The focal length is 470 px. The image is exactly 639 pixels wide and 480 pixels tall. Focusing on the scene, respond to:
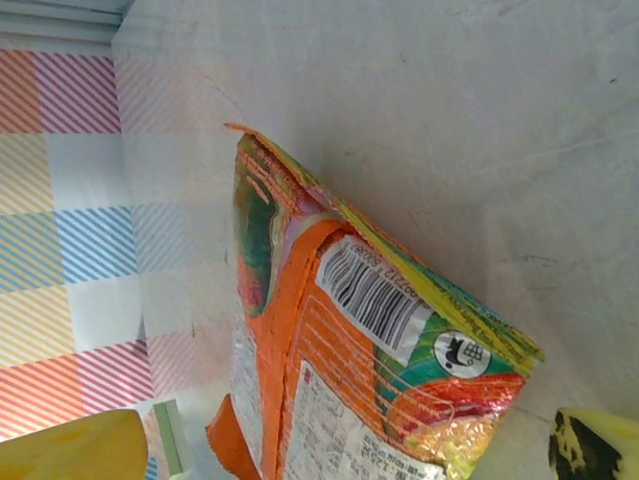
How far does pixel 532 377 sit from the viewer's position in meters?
0.104

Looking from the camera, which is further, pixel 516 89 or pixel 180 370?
pixel 180 370

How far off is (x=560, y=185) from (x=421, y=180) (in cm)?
4.1

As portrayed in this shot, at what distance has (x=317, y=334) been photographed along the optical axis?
0.125 metres

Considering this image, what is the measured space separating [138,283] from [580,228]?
23.64 inches

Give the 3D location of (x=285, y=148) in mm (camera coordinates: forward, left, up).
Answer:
(195, 14, 37)

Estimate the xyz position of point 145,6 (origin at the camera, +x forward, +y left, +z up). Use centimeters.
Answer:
(36.7, 13.2, 17.7)

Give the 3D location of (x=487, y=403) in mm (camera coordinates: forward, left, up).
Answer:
(95, -35, -34)

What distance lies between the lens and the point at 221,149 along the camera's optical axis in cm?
26.1

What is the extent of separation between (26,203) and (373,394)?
0.558 metres

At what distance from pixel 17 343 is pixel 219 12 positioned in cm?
49.4

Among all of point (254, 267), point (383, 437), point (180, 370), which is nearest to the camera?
point (383, 437)

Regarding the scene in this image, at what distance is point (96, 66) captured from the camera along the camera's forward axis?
0.563m

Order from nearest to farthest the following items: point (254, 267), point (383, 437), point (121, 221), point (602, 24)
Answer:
1. point (602, 24)
2. point (383, 437)
3. point (254, 267)
4. point (121, 221)

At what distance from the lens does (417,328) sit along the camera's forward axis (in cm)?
9.9

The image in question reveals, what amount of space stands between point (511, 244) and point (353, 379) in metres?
0.050

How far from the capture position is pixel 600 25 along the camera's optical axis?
3.29 inches

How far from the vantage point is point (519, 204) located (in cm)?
10.2

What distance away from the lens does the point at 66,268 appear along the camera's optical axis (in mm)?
571

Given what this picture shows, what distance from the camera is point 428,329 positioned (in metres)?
0.097

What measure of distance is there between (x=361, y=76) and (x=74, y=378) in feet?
1.934

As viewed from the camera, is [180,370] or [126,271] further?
[126,271]

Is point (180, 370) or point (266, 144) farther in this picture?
point (180, 370)
